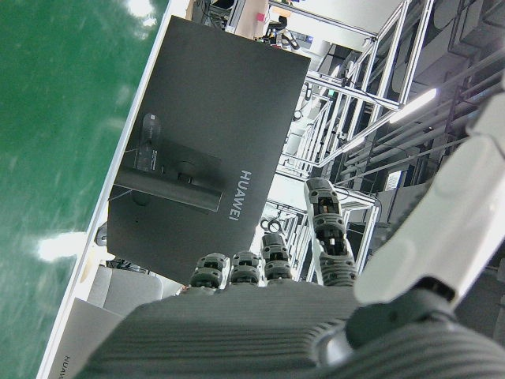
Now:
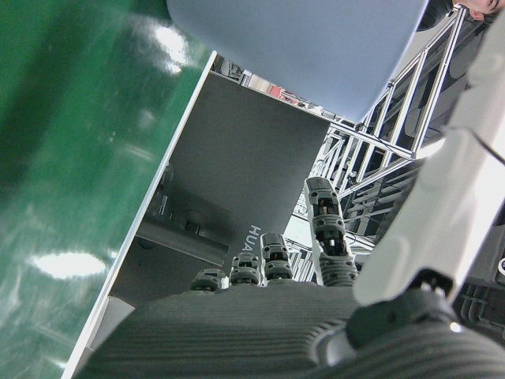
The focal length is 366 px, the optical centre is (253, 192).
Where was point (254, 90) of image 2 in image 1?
[232, 33]
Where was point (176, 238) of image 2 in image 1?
[169, 188]
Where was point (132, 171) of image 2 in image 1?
[114, 72]
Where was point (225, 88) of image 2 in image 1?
[203, 34]
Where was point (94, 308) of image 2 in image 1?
[94, 216]
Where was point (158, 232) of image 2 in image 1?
[151, 184]
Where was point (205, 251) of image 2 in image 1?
[199, 198]
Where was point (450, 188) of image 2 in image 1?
moved
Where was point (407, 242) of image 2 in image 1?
on the gripper
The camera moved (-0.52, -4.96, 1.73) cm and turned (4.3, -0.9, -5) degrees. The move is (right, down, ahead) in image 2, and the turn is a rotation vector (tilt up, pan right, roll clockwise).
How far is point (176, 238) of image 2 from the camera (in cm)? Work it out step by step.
In image 1: (169, 188)
Lens distortion: small
With the camera's turn undone = (169, 188) rotated by (-4.3, 0.9, 5) degrees = (174, 208)
Disparity in y = 208 − 238 = -30 px
Pixels from centre = 208 − 192 = 16 px
Depth = (focal length × move down − pixels from centre × move ahead) ÷ disparity = (366 × (-4.96) − 16 × 1.73) ÷ (-30) = (-1815.36 − 27.68) ÷ (-30) = -1843.04 ÷ (-30) = 61.4 cm
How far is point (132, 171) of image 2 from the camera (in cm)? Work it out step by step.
In image 1: (114, 72)
Lens distortion: small
With the camera's turn undone = (114, 72) rotated by (-4.3, 0.9, 5) degrees = (133, 91)
Disparity in y = 91 − 171 = -80 px
Pixels from centre = 91 − 192 = -101 px
Depth = (focal length × move down − pixels from centre × move ahead) ÷ disparity = (366 × (-4.96) − (-101) × 1.73) ÷ (-80) = (-1815.36 − (-174.73)) ÷ (-80) = -1640.63 ÷ (-80) = 20.5 cm
